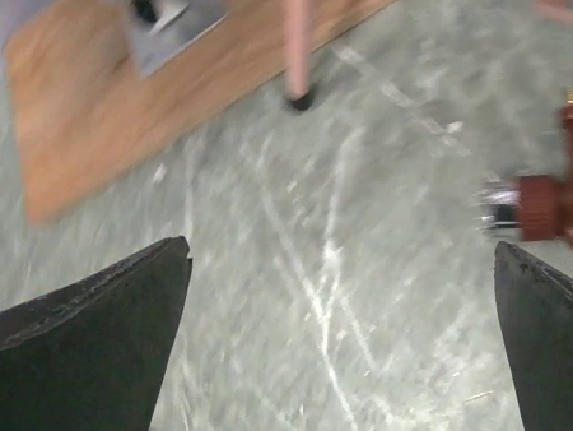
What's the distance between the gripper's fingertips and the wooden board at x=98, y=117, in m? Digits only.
0.431
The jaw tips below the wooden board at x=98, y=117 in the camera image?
yes
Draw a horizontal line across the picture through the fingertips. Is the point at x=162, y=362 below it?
yes
